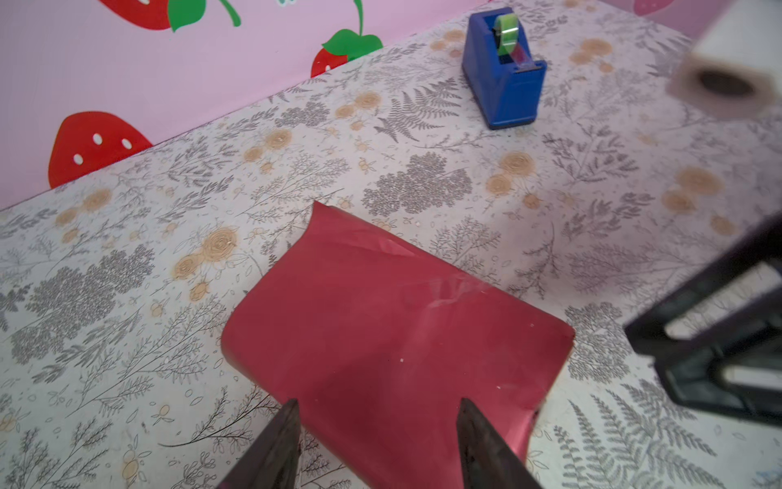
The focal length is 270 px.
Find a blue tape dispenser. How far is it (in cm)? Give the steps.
Location: (503, 73)
Endpoints: (468, 83), (530, 55)
Apparent size = sqrt((530 - 468)**2 + (83 - 55)**2) = 68 px
Actual size ~ 8.7 cm
Depth = focal length * actual size / apparent size = 270 * 8.7 / 68 = 34.5 cm
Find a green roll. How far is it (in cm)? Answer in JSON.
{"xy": [506, 24], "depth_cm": 34.2}
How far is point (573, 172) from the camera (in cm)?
31.9
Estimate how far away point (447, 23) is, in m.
0.513
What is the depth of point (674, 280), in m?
0.249
